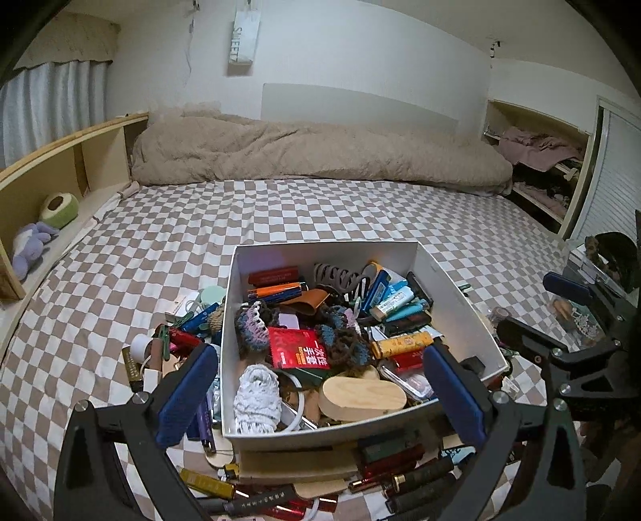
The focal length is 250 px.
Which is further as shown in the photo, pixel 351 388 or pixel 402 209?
pixel 402 209

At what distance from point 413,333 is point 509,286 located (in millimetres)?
445

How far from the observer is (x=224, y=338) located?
22.9 centimetres

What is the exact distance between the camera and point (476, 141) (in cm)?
109.4

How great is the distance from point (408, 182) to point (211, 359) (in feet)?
3.677

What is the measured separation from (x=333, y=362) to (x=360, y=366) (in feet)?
0.105

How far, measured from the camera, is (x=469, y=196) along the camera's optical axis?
1.016 meters

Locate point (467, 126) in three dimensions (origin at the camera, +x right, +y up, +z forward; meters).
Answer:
(0.961, 0.957, 1.156)

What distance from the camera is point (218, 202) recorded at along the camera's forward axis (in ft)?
2.296

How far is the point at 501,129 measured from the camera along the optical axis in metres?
1.119

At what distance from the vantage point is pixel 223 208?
26.54 inches

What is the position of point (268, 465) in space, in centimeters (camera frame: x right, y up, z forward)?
(-5.0, -19.0, 18.7)

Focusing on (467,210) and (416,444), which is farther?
(467,210)

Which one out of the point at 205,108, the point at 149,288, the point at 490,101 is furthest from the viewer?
the point at 490,101

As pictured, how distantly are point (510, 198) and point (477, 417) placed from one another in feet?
5.324

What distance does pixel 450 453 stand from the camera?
0.214 m

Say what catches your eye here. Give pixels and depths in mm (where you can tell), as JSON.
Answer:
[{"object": "beige duvet", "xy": [321, 156], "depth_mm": 912}, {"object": "open closet", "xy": [537, 160]}, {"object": "white cardboard box", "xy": [461, 305], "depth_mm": 301}, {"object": "wooden block", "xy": [363, 395], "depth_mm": 221}, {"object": "red packet", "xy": [299, 348], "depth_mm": 267}, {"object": "wooden shelf", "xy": [60, 168]}]

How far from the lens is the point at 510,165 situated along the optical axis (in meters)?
0.951
